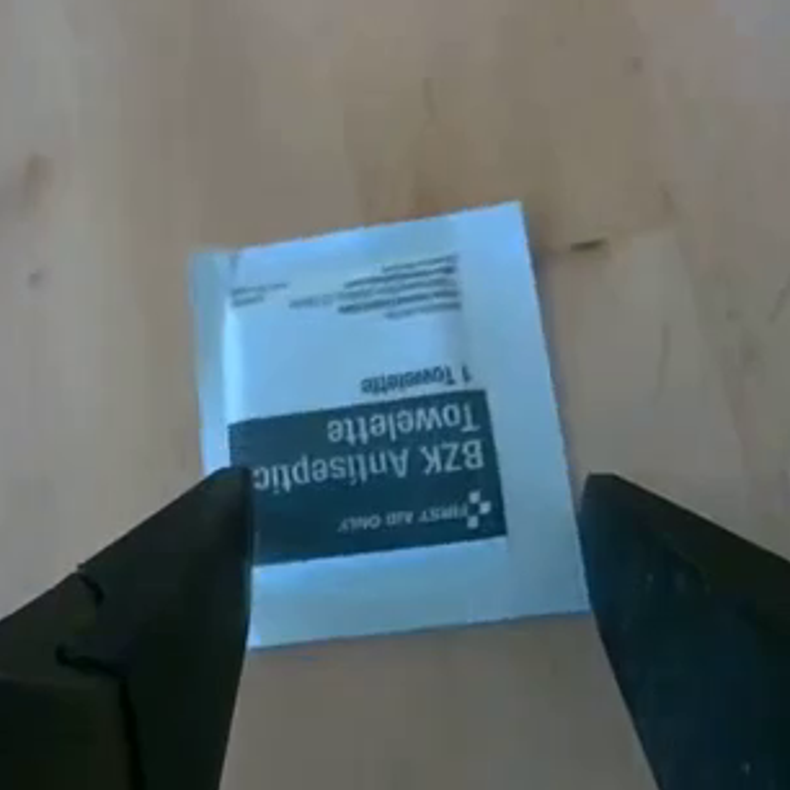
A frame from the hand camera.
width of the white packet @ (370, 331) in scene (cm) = 4.9
